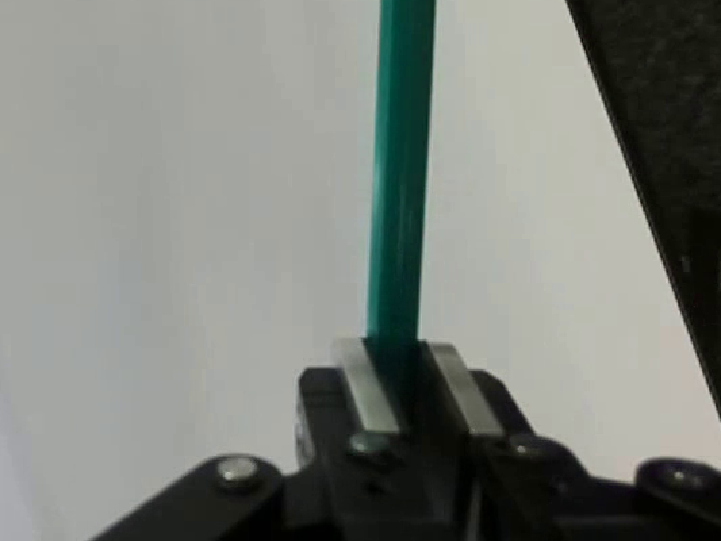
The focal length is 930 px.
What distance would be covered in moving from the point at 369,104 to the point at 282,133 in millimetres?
35

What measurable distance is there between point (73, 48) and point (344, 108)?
0.396 feet

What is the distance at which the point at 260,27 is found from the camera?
1.076 ft

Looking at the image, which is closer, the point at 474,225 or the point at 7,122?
the point at 474,225

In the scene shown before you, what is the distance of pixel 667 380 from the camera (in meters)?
0.29

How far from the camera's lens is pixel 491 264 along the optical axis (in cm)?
30.9

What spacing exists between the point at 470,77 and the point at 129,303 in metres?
0.16

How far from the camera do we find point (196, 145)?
346 millimetres

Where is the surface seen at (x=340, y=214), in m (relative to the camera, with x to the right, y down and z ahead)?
(-0.008, -0.020, 0.328)

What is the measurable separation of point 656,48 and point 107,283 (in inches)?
30.17

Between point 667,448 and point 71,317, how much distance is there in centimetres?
23.5

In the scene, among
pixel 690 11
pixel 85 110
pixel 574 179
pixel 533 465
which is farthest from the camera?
pixel 690 11

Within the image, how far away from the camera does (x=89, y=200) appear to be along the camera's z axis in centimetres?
37.0

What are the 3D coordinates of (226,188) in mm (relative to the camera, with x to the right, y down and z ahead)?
(-51, -31, 344)

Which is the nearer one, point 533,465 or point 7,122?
point 533,465

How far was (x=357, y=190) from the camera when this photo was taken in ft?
1.06

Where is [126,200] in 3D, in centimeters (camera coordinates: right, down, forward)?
(-9.4, -2.8, 36.3)

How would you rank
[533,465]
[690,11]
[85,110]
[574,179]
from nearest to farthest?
[533,465], [574,179], [85,110], [690,11]

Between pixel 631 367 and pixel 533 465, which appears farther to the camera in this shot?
pixel 631 367

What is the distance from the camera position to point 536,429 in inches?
12.21

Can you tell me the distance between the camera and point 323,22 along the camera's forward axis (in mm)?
319

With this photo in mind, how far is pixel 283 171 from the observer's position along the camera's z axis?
0.33 m

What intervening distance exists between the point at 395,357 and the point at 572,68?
151 mm
